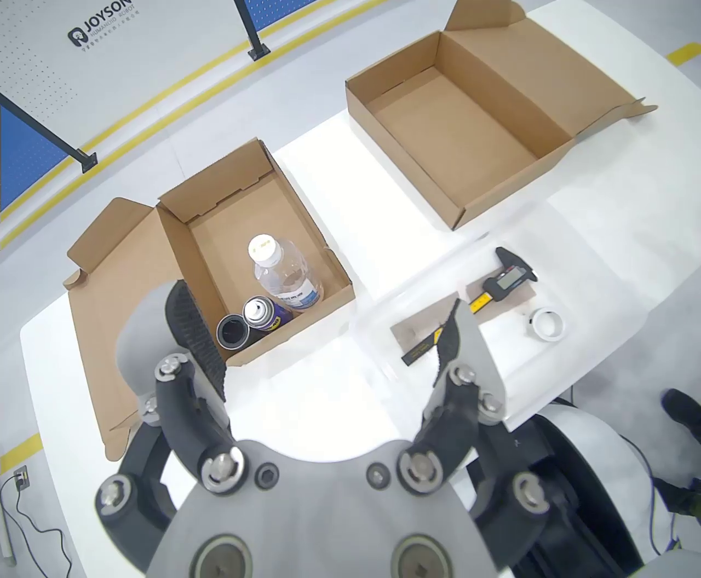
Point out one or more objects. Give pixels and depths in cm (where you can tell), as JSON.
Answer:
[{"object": "clear bottle", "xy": [284, 277]}, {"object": "white ring", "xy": [546, 323]}, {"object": "empty cardboard box", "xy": [455, 126], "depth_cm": 46.8}]

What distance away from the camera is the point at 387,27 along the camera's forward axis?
5.506 feet

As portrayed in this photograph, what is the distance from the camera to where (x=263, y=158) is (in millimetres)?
473

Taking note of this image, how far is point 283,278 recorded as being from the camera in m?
0.295

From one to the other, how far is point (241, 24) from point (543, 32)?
2052 millimetres

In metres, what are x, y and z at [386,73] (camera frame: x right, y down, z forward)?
(0.104, -0.410, 0.471)

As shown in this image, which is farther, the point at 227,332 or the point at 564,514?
the point at 564,514

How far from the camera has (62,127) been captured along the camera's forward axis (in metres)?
1.588

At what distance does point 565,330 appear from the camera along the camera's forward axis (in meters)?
0.351

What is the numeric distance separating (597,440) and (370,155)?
926 millimetres

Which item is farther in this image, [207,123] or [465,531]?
[207,123]

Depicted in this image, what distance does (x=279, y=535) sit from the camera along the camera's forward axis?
0.165ft

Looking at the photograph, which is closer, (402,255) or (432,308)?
(432,308)

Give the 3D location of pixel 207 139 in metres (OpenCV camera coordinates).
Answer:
(-0.805, -1.003, 1.668)

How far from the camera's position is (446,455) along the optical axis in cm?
6.7

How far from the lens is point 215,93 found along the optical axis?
1773 mm

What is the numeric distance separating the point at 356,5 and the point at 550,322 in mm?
2589

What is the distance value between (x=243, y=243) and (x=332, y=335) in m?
0.233
